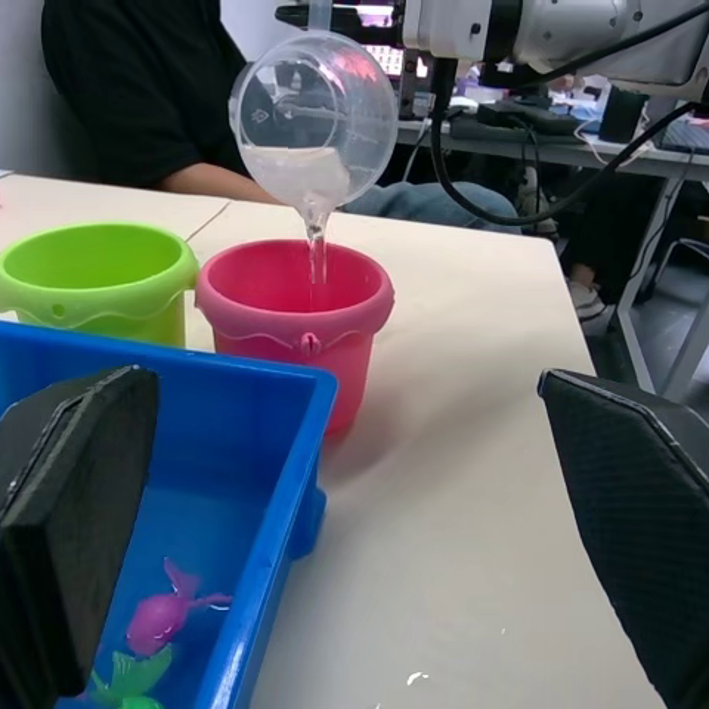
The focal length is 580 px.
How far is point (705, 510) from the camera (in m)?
0.06
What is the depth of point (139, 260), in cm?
40.5
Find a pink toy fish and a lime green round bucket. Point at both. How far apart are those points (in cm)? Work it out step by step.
Pink toy fish: pixel (160, 619), depth ~ 22.8 cm
Lime green round bucket: pixel (144, 284), depth ~ 32.3 cm
Offset across the image ~ 14.8 cm
Depth offset = 32.3 - 22.8 = 9.5 cm
Straight-line distance = sqrt(offset across the image**2 + depth offset**2) = sqrt(14.8**2 + 9.5**2) = 17.6 cm
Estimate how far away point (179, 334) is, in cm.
35.4
